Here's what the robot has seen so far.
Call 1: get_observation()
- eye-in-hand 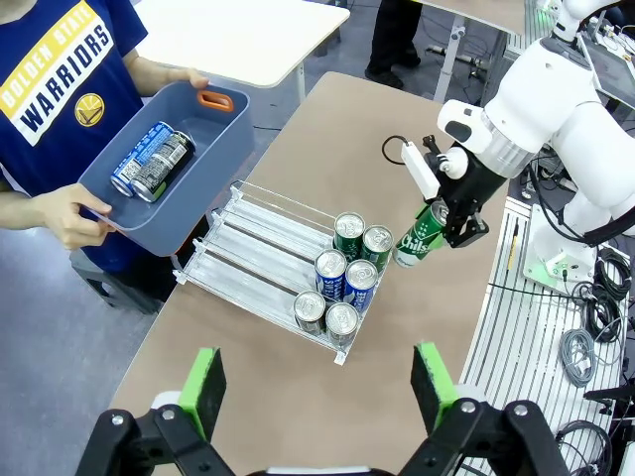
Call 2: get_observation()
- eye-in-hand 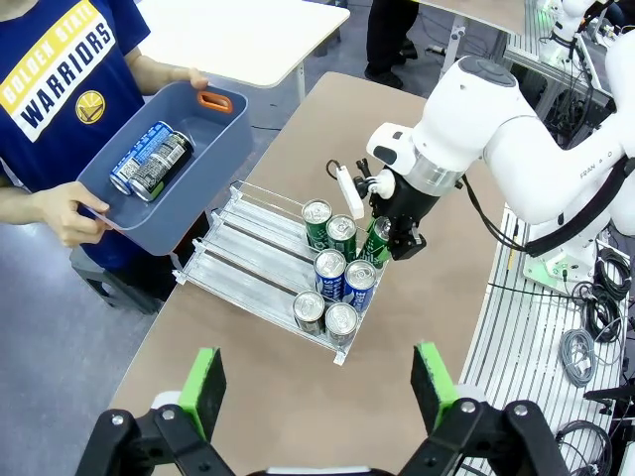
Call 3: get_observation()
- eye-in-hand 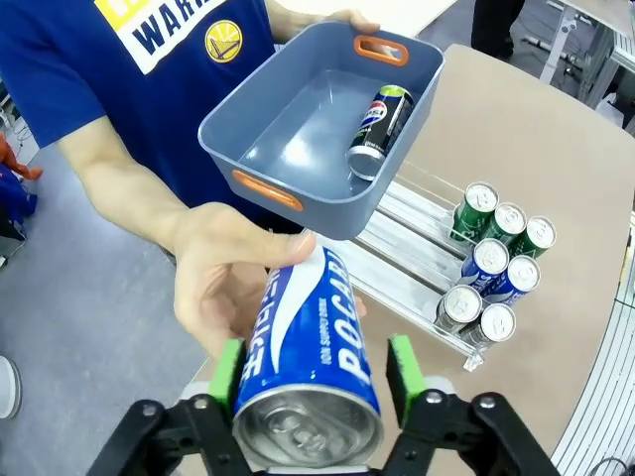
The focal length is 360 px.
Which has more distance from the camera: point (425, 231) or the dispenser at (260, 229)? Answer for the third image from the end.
the dispenser at (260, 229)
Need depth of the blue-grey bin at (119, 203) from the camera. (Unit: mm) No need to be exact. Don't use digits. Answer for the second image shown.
five hundred thirty-six millimetres
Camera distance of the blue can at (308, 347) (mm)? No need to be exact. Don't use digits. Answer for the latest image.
one hundred nineteen millimetres
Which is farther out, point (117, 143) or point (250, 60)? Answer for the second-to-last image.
point (250, 60)
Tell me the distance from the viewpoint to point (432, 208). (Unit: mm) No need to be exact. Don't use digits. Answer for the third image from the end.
five hundred twenty-two millimetres
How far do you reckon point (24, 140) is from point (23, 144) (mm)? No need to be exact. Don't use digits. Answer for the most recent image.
fifty-seven millimetres
